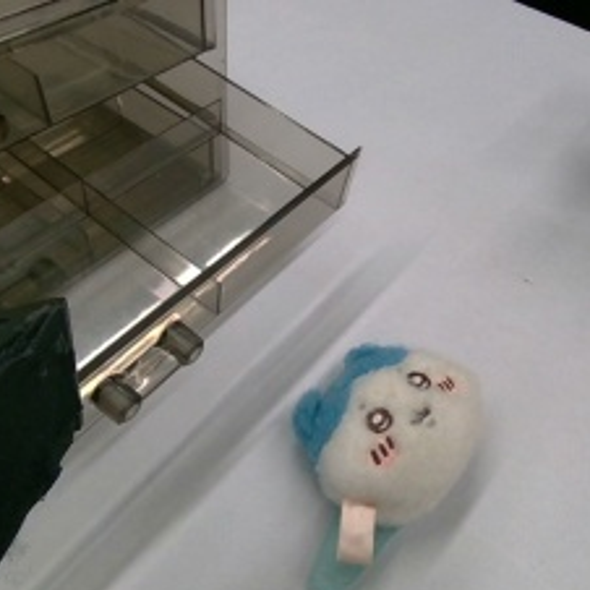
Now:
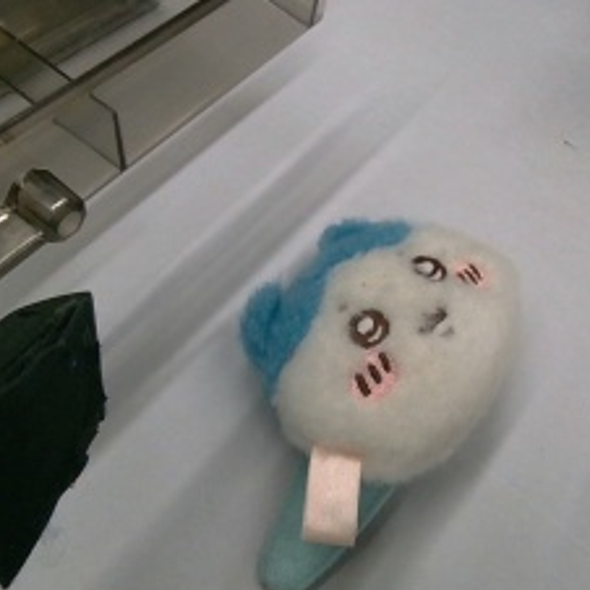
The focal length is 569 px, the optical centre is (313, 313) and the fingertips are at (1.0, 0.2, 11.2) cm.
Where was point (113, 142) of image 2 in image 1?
[214, 299]
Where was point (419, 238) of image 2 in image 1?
[412, 359]
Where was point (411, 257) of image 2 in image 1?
[406, 372]
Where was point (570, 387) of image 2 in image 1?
[526, 464]
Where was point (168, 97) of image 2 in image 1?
[250, 270]
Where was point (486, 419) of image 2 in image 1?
[460, 484]
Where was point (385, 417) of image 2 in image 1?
[390, 479]
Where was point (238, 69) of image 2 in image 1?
[291, 245]
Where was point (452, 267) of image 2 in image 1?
[435, 379]
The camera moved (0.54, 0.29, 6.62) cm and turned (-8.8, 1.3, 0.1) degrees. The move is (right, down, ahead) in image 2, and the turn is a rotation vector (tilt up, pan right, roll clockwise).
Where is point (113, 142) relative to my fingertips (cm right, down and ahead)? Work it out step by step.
Same point in image 1: (214, 299)
Lens distortion: small
Corrected for the turn = (214, 299) rotated by (8.8, -1.3, -0.1) degrees = (199, 210)
Disparity in x = 199 - 113 = 86 px
Pixels from centre = 199 - 313 = -114 px
Depth = (focal length · move right - pixels from centre · move ahead) / disparity = (569 · 0.54 - (-114) · 6.62) / 86 = (307.26 - (-754.68)) / 86 = 1061.94 / 86 = 12.3 cm
Right of the camera = (x - centre x) · depth / focal length = (113 - 313) · 12.3 / 569 = -4.3 cm
Down from the camera = (y - centre y) · depth / focal length = (142 - 313) · 12.3 / 569 = -3.7 cm
From the fingertips = (right, down, depth) - fingertips = (-4.3, -3.7, 12.3) - (1.0, 0.2, 11.2) = (-5.3, -3.9, 1.1) cm
Would closing now pinch that exact spot? no
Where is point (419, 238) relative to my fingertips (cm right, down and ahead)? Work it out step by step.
Same point in image 1: (412, 359)
Lens distortion: small
Corrected for the turn = (412, 359) rotated by (8.8, -1.3, -0.1) degrees = (399, 271)
Disparity in y = 271 - 238 = 33 px
Pixels from centre = 271 - 313 = -42 px
Depth = (focal length · move down - pixels from centre · move ahead) / disparity = (569 · 0.29 - (-42) · 6.62) / 33 = (165.01 - (-278.04)) / 33 = 443.05 / 33 = 13.4 cm
Right of the camera = (x - centre x) · depth / focal length = (419 - 313) · 13.4 / 569 = 2.5 cm
Down from the camera = (y - centre y) · depth / focal length = (238 - 313) · 13.4 / 569 = -1.8 cm
From the fingertips = (right, down, depth) - fingertips = (2.5, -1.8, 13.4) - (1.0, 0.2, 11.2) = (1.5, -2.0, 2.2) cm
Would closing now pinch that exact spot? no
